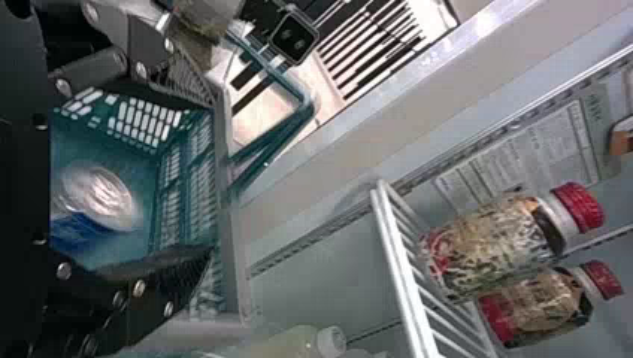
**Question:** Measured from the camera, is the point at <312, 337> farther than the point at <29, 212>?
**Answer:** yes

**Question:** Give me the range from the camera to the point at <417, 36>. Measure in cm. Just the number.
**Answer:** 308.8

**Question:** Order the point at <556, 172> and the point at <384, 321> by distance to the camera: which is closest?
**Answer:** point at <556, 172>

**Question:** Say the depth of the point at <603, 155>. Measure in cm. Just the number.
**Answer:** 32.7

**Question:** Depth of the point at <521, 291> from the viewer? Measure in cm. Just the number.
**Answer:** 34.1

